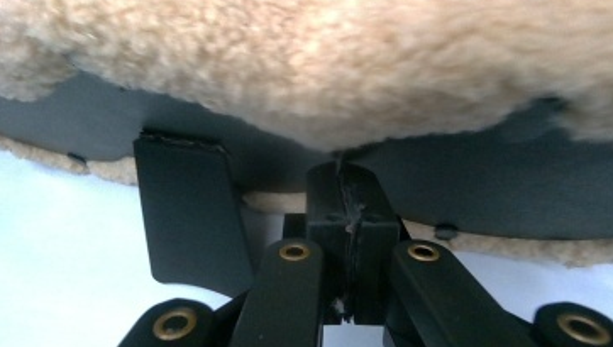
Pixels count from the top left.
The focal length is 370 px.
Q1. Locate a short black strap and estimate the distance from the camera (mm). If it isn't there, say 'can't see it'.
A1. (188,217), 136 millimetres

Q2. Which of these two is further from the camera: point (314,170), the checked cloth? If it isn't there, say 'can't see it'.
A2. can't see it

